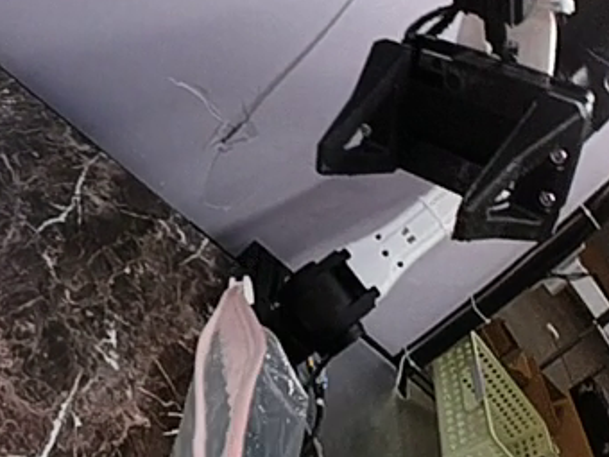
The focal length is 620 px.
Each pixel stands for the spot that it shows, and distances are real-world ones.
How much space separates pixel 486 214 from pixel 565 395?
3906 millimetres

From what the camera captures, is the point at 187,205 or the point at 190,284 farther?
the point at 187,205

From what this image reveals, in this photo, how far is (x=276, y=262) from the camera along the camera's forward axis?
83.8cm

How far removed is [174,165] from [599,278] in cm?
60.2

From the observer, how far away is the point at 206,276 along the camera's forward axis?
696mm

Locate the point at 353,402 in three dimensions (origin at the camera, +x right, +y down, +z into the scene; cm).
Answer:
(6.5, 21.4, 74.6)

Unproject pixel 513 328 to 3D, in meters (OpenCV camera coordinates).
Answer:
(1.315, 0.609, 3.673)

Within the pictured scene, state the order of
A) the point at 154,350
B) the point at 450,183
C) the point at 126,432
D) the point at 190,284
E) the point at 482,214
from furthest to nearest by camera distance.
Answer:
the point at 190,284, the point at 154,350, the point at 126,432, the point at 450,183, the point at 482,214

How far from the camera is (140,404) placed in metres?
0.490

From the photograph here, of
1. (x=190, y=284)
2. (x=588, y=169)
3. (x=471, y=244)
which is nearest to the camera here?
(x=190, y=284)

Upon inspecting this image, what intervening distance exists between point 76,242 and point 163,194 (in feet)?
0.854

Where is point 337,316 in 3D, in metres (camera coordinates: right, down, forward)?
(0.032, 0.082, 0.574)

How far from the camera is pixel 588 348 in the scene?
4.104 metres

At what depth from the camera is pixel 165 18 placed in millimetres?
712

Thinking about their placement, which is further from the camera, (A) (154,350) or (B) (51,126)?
(B) (51,126)

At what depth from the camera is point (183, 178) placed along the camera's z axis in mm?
806

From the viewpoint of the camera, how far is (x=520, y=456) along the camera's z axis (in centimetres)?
97.7

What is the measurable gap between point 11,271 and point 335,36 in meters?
0.456

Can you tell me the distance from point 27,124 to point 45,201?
0.121m

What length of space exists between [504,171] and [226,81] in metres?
0.565

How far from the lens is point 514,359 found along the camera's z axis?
10.909 ft

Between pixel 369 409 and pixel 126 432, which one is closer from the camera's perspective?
pixel 126 432

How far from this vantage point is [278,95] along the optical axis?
75.0 cm
